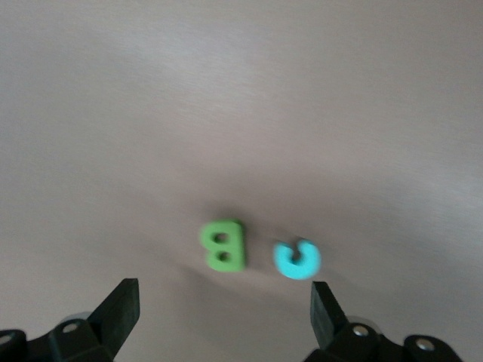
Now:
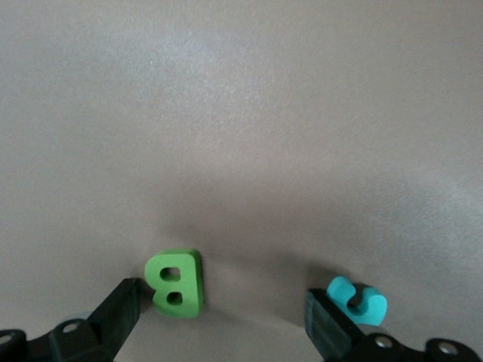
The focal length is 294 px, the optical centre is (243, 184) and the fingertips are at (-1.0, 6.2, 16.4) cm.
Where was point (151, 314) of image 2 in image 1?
[204, 268]
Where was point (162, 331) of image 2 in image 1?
[213, 283]
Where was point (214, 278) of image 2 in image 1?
[254, 242]
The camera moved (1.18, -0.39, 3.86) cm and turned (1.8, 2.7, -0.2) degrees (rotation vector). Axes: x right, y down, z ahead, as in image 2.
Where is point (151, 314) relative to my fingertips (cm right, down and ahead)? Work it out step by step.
Same point in image 1: (204, 268)
Lens distortion: small
Corrected for the turn = (204, 268) rotated by (-1.8, -2.7, 0.2) degrees = (189, 279)
Shift in x = 189 − 151 = 38 px
Pixels from centre = 189 − 243 = -54 px
Depth = (focal length × move right − pixels from centre × move ahead) / shift = (294 × 1.18 − (-54) × 3.86) / 38 = (346.92 − (-208.44)) / 38 = 555.36 / 38 = 14.6 cm
Right of the camera = (x − centre x) × depth / focal length = (151 − 243) × 14.6 / 294 = -4.6 cm
Down from the camera = (y − centre y) × depth / focal length = (314 − 184) × 14.6 / 294 = 6.5 cm
Offset = (right, down, depth) − fingertips = (-4.6, 6.5, 14.6) − (-1.0, 6.2, 16.4) = (-3.6, 0.3, -1.8) cm
Between the fingers? maybe
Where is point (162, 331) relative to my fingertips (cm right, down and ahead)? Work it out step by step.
Same point in image 1: (213, 283)
Lens distortion: small
Corrected for the turn = (213, 283) rotated by (-1.8, -2.7, 0.2) degrees = (198, 294)
Shift in y = 294 − 331 = -37 px
Pixels from centre = 294 − 184 = 110 px
Depth = (focal length × move down − pixels from centre × move ahead) / shift = (294 × (-0.39) − 110 × 3.86) / (-37) = (-114.66 − 424.6) / (-37) = -539.26 / (-37) = 14.6 cm
Right of the camera = (x − centre x) × depth / focal length = (162 − 243) × 14.6 / 294 = -4.0 cm
Down from the camera = (y − centre y) × depth / focal length = (331 − 184) × 14.6 / 294 = 7.3 cm
Offset = (right, down, depth) − fingertips = (-4.0, 7.3, 14.6) − (-1.0, 6.2, 16.4) = (-3.0, 1.1, -1.8) cm
Between the fingers? maybe
